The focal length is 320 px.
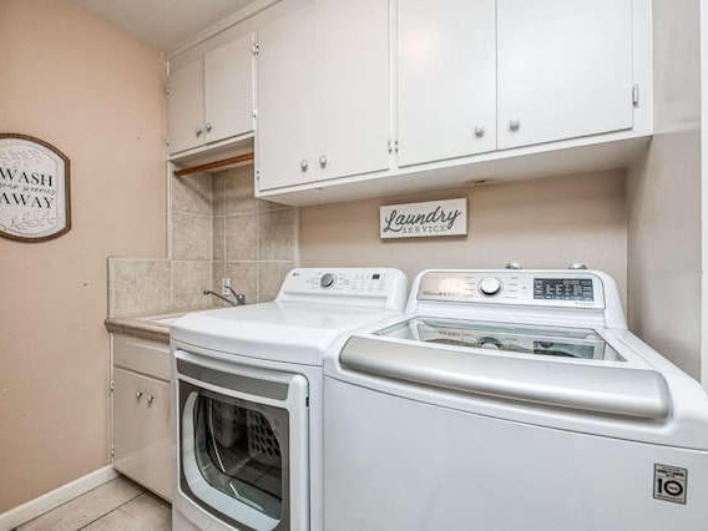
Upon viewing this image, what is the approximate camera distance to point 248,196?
6.95 ft

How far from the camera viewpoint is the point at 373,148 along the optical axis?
1271mm

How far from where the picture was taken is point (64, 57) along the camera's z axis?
1.64m

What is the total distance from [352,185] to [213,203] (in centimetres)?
135

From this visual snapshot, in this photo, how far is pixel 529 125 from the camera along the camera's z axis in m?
0.98

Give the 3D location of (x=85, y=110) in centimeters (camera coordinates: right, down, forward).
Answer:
(-140, -81, 171)

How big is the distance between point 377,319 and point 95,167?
1.75 meters

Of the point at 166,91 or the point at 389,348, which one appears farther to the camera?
the point at 166,91

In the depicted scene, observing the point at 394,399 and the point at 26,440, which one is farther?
the point at 26,440

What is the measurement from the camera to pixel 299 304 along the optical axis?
1.48 m

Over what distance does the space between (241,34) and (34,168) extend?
1.17 meters

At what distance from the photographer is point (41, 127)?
5.14 feet

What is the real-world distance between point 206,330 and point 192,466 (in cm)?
55

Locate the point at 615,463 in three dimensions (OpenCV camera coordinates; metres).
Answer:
(0.42, 0.31, 0.49)

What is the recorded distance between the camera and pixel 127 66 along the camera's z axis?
186 cm

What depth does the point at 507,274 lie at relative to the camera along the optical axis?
1128 mm

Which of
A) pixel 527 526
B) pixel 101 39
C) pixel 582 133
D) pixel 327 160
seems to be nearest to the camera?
pixel 527 526

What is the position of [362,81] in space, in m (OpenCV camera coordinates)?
(0.04, -0.74, 1.28)

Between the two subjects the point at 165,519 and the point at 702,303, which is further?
the point at 165,519

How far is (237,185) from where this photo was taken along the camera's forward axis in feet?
7.15

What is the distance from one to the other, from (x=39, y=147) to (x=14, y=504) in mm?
1606

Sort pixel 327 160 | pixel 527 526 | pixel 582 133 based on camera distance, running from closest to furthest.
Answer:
pixel 527 526 < pixel 582 133 < pixel 327 160

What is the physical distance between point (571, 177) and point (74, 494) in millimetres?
2708
